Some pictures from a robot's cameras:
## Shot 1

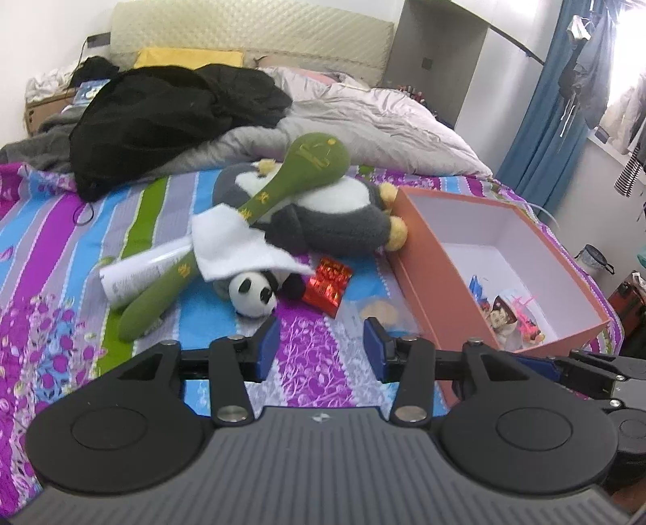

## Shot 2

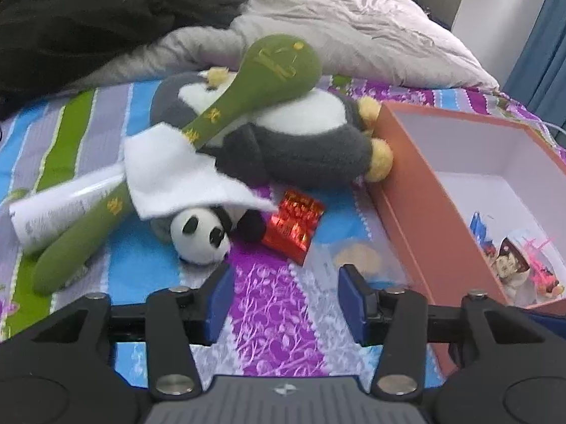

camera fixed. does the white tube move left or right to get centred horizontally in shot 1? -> right
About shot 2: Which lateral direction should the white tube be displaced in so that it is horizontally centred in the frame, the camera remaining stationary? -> right
